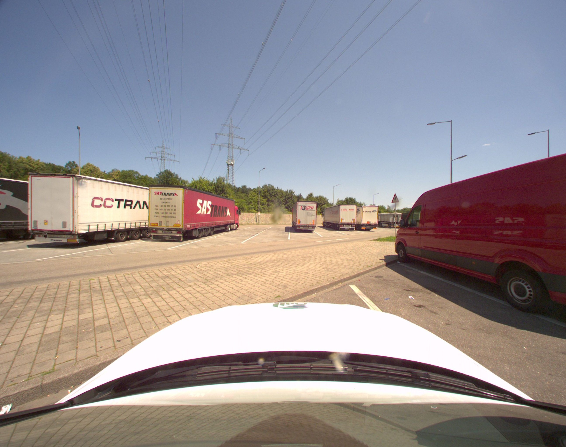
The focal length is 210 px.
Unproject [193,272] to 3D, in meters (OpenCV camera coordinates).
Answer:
(-2.58, 1.36, 5.83)

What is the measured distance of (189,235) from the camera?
16711 mm

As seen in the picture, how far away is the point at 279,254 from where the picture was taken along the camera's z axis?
896cm

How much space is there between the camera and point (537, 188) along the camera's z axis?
11.2ft

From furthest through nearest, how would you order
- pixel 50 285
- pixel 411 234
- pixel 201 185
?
pixel 201 185 → pixel 411 234 → pixel 50 285

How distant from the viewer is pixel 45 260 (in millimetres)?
8914

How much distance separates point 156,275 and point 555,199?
795 centimetres

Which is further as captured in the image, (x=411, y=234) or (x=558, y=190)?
(x=411, y=234)

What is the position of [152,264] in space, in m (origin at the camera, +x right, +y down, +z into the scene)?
(-4.86, 1.49, 7.66)

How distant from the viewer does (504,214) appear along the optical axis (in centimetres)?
393

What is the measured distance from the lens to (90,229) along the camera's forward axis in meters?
12.4

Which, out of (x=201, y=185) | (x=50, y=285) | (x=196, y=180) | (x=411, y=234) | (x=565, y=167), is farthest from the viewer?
(x=196, y=180)

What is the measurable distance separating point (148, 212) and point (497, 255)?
2019 cm

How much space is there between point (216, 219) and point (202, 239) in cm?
423

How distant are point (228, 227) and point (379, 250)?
1974cm

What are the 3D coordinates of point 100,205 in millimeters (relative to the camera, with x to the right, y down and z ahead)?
(-11369, -985, 12929)

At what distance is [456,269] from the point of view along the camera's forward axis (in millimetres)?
5112

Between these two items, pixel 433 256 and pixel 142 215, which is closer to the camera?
pixel 433 256

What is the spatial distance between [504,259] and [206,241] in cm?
1588

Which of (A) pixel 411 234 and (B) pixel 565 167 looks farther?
(A) pixel 411 234

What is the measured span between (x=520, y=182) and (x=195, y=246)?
14.2 metres

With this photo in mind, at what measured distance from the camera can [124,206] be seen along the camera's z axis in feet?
48.2

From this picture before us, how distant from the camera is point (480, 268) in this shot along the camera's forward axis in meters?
4.39
